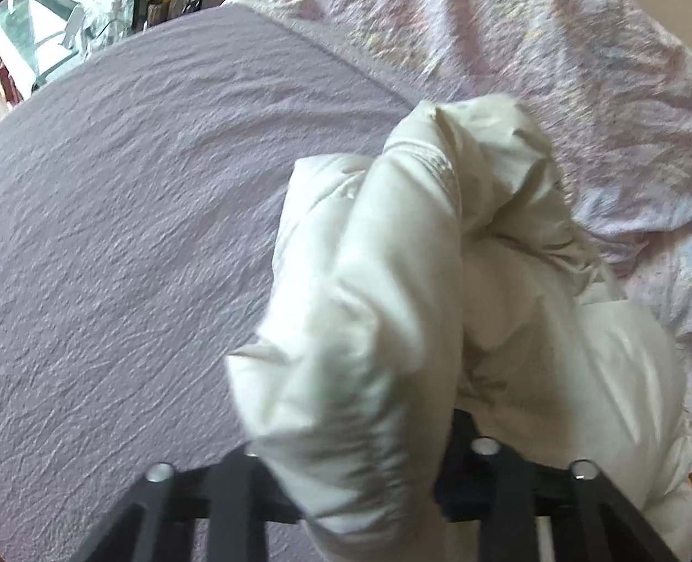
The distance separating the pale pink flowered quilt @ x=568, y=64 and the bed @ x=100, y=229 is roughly 37 cm.
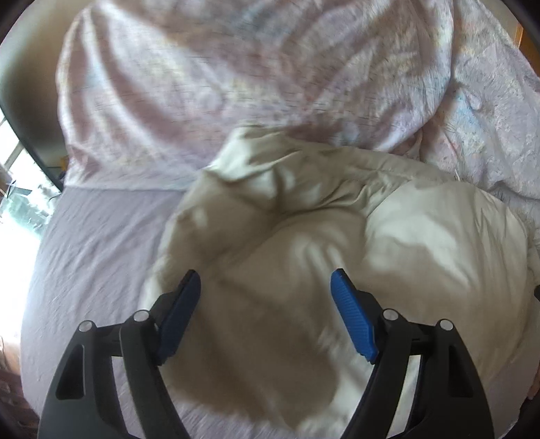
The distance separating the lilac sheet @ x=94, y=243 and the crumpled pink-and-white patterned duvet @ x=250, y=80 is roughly 23 cm.
